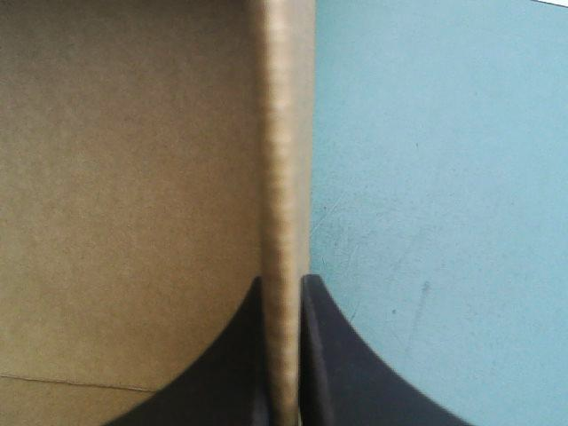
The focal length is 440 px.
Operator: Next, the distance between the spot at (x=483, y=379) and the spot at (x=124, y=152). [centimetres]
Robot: ~36.2 centimetres.
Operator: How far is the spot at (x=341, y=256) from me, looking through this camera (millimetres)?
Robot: ~422 millimetres.
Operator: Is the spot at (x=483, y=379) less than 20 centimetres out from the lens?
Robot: No.
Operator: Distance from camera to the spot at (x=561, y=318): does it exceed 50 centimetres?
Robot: No.
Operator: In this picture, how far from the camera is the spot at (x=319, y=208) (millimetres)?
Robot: ~439 millimetres.
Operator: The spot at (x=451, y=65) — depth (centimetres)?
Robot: ~48.0 centimetres.
